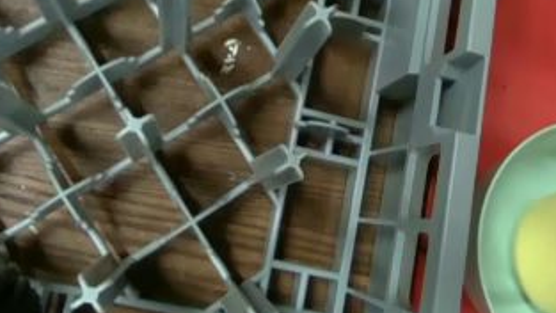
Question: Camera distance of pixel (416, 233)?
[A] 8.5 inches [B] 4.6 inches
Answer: A

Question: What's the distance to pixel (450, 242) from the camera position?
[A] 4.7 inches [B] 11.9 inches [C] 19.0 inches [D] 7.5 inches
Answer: D

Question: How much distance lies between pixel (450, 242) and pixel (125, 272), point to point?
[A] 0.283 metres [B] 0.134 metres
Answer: B

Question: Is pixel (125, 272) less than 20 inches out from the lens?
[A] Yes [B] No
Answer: A

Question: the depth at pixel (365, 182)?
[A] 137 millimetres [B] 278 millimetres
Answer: B

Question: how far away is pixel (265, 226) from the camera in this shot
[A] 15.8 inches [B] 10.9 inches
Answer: B

